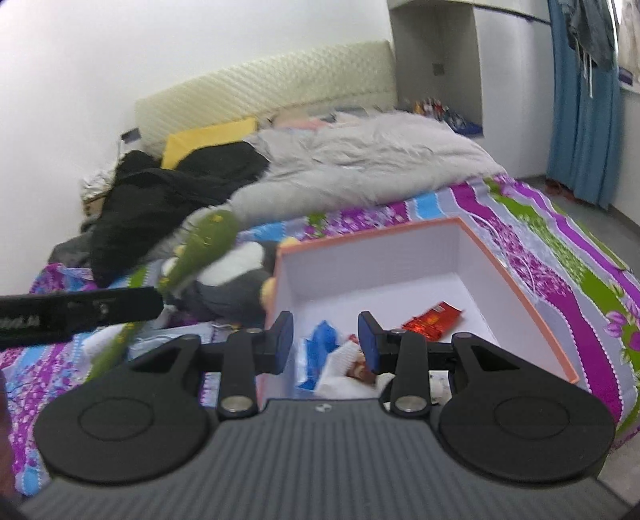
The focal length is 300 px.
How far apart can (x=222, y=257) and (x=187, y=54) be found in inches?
73.55

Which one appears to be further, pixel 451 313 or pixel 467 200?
pixel 467 200

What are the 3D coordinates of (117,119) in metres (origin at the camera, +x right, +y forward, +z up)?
(-1.574, 1.682, 0.971)

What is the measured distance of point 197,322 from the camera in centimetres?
51.9

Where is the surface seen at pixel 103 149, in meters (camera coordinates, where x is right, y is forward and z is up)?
(-1.662, 1.674, 0.730)

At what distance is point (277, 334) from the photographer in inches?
4.03

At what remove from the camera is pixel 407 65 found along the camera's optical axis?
171.5cm

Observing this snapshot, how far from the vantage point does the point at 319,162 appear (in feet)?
3.118

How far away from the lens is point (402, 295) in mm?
498

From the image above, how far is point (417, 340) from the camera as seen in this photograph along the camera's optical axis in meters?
0.090

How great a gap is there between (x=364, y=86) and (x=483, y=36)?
87.3 centimetres

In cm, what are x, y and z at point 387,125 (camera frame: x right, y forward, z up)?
(26.5, 118.6, 52.3)

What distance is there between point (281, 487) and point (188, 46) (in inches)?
88.87

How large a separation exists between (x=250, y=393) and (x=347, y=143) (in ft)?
3.620

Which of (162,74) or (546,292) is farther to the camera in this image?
(162,74)

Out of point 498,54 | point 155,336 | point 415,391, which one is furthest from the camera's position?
point 498,54

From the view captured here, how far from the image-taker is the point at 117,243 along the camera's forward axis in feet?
2.124

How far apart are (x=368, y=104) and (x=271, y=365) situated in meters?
2.018

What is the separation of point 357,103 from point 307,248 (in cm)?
165.8

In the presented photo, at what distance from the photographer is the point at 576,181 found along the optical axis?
1529 mm

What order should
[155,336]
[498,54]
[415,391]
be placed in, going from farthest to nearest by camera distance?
[498,54] → [155,336] → [415,391]

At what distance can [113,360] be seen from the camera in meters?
0.425

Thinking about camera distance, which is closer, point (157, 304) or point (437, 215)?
point (157, 304)
